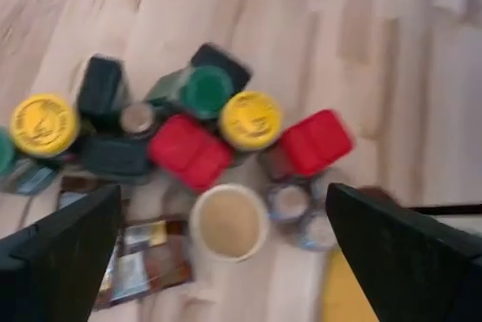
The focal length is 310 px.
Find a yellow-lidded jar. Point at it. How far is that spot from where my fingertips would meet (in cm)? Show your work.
Where the fingertips would meet: at (226, 202), depth ~ 10.9 cm
Yellow-lidded jar: at (44, 125), depth ~ 24.0 cm
Ahead = object depth - fingertip depth = 24.0 - 10.9 = 13.1 cm
Right of the fingertips ~ -12.9 cm
Down from the fingertips ~ -3.7 cm
Straight-line distance = sqrt(ahead**2 + right**2 + down**2) = sqrt(13.1**2 + (-12.9)**2 + (-3.7)**2) = 18.8 cm
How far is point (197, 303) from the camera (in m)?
0.321
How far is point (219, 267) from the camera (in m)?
0.331
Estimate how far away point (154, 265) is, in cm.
30.7
